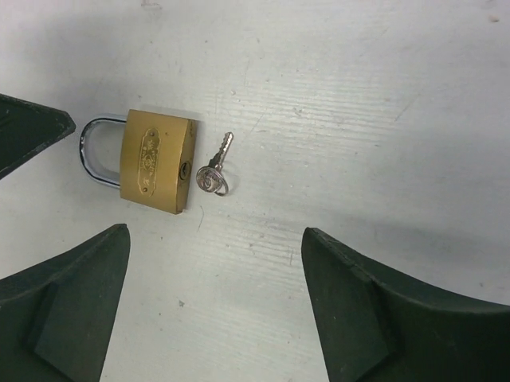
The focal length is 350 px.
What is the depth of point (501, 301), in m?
0.180
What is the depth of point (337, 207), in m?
0.209
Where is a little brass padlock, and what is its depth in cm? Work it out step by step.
Location: (152, 178)
Opposite edges: (128, 198), (143, 111)
Apparent span = √((143 − 128)² + (198 − 111)²) = 88 px
Physical span ≈ 6.4 cm
Depth = focal length × physical span / apparent span = 350 × 6.4 / 88 = 25.5 cm
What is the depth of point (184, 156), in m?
0.235
